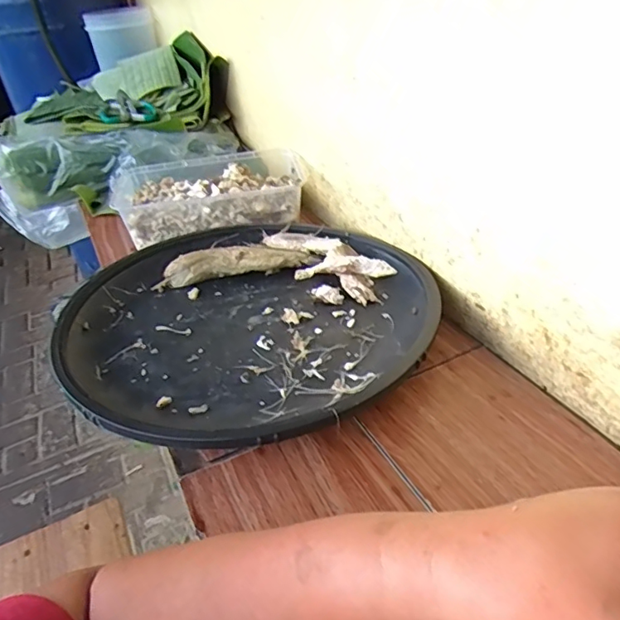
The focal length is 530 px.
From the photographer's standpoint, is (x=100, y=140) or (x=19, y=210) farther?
(x=19, y=210)

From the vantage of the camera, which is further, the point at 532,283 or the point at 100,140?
the point at 100,140

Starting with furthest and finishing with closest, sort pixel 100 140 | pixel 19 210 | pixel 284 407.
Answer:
pixel 19 210 > pixel 100 140 > pixel 284 407

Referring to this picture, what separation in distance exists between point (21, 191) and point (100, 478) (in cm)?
81.0

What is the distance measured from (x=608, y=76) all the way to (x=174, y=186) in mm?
587

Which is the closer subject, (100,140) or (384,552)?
(384,552)

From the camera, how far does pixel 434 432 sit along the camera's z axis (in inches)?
17.23

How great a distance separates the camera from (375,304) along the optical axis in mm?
555

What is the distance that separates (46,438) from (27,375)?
0.317 metres

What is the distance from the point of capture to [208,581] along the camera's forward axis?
0.837 feet

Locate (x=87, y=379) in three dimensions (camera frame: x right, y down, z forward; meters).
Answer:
(-0.195, 0.061, 0.463)

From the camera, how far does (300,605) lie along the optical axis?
0.220 m

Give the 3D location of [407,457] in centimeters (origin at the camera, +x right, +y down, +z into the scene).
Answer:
(7.7, 11.7, 41.6)

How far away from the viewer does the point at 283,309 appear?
0.556 meters

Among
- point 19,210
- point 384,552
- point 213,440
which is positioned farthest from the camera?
point 19,210

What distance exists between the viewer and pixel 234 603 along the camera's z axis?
24.1cm

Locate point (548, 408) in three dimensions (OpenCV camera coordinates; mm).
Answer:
(200, 83, 443)

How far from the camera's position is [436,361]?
0.501m

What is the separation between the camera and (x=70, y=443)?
4.833 ft

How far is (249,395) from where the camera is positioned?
0.450 meters

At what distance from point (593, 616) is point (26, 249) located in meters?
2.514

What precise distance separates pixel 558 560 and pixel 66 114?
104.7 cm

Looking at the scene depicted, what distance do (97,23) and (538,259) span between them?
127.1cm
